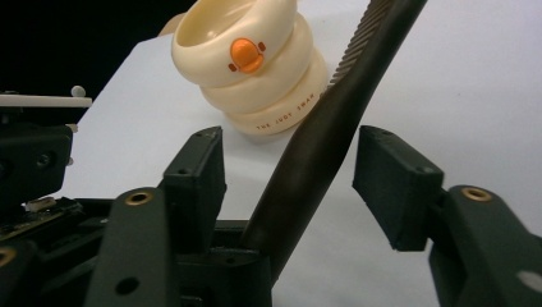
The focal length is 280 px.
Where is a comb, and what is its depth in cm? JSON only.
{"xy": [318, 145], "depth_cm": 9.3}
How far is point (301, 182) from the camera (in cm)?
9.3
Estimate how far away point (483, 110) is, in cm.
17.2
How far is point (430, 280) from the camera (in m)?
0.141
